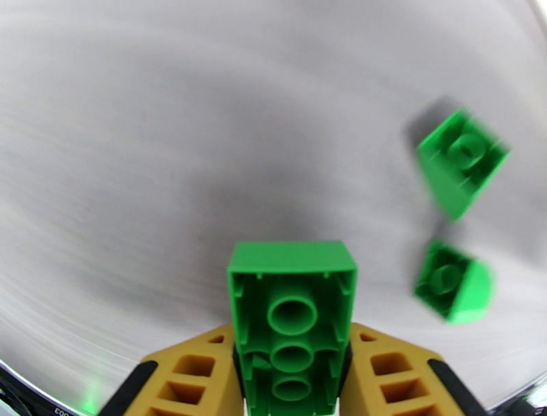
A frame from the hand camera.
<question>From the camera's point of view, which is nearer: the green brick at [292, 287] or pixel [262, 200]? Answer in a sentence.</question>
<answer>Of pixel [262, 200] and the green brick at [292, 287], the one nearer the lens is the green brick at [292, 287].</answer>
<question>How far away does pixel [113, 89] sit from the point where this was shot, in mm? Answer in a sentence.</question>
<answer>The range from the camera to pixel [113, 89] is 87 mm.</answer>
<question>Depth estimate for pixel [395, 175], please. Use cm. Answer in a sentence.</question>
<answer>In this image, the depth of pixel [395, 175] is roughly 11.6 cm.</answer>
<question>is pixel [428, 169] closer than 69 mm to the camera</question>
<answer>no</answer>
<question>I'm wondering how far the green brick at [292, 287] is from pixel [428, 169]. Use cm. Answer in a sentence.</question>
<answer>The segment joining pixel [428, 169] and the green brick at [292, 287] has a length of 8.2 cm.</answer>
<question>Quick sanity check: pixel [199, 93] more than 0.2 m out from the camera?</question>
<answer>no</answer>
